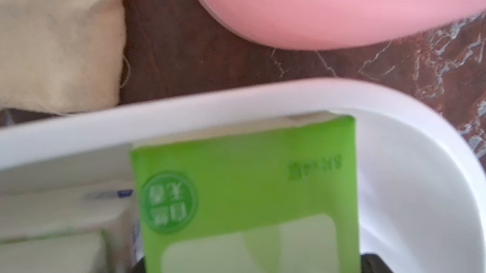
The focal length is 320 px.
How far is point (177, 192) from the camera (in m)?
0.064
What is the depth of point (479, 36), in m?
0.152
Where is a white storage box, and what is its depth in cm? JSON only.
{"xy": [425, 235], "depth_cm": 9.4}
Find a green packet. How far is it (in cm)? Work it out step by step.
Position in the image: (246, 202)
Endpoints: (145, 254), (358, 245)
Span in the image = √((358 − 145)² + (254 − 245)²) = 213 px
Physical span ≈ 4.6 cm
Distance = focal length × physical span ÷ span in the image = 320 × 4.6 ÷ 213 = 6.9 cm
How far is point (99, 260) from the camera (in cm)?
7.8
